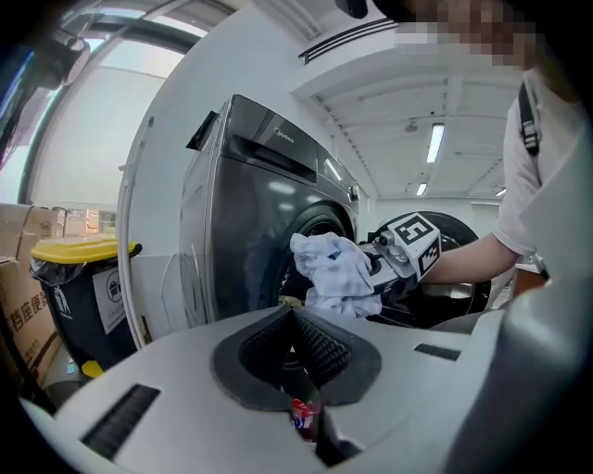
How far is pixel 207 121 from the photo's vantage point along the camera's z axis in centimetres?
22.4

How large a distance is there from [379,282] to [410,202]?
588.5 cm

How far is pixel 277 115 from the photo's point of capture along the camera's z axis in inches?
8.40

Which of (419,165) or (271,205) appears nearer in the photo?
(271,205)

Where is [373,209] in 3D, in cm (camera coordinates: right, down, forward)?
(311.0, -109.3, 509.5)

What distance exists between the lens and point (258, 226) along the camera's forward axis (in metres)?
0.201

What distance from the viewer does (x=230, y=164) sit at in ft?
0.538

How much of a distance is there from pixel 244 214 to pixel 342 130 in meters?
3.062

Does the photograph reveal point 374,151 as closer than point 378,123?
No

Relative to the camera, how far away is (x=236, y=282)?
182 millimetres

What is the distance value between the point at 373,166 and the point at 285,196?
4314mm

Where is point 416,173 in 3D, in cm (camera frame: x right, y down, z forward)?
(354.8, -187.0, 314.8)

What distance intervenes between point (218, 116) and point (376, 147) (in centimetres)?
357.2

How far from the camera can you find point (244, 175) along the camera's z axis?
0.587 feet

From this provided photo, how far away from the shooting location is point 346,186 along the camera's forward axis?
440mm

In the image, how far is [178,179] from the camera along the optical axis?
62.2 centimetres

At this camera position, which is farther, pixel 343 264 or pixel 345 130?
pixel 345 130

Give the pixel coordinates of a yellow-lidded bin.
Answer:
(80, 268)
